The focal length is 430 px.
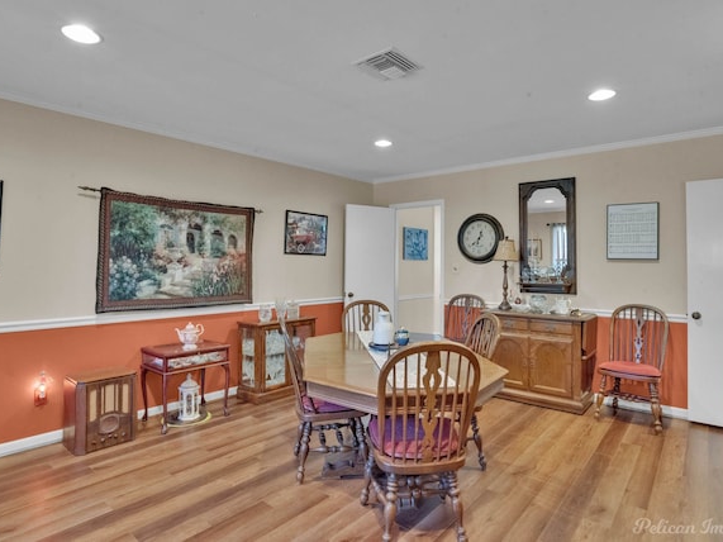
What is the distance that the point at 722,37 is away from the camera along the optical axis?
2054 mm

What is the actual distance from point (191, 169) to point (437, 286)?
13.3 feet

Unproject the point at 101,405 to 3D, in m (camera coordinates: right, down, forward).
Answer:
(-1.78, 0.92, 2.98)

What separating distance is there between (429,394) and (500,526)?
886 millimetres

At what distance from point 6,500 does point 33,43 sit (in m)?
2.41

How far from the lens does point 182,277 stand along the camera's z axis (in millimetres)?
3766

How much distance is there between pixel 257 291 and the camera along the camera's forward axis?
172 inches

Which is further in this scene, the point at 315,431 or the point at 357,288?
the point at 357,288

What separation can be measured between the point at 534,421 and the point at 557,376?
498 millimetres

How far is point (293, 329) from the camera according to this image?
13.9 ft

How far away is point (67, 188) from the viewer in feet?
10.2

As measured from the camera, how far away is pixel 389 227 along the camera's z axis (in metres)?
5.40

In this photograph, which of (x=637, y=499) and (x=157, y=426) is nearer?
(x=637, y=499)

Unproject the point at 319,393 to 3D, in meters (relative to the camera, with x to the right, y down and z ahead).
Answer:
(-0.21, 0.62, 2.18)

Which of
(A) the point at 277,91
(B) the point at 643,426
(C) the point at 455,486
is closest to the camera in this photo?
(C) the point at 455,486

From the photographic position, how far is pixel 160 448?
3.00 metres

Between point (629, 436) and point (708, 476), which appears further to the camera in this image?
point (629, 436)

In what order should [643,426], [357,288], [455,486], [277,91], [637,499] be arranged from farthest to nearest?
[357,288] → [643,426] → [277,91] → [637,499] → [455,486]

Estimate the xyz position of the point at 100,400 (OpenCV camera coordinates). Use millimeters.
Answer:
(-1781, 886, 2970)

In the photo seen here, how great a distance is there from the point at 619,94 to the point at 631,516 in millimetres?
2474

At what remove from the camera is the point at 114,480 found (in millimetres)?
2555

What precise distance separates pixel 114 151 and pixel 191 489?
2.52m

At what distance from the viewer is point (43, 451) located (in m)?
2.95
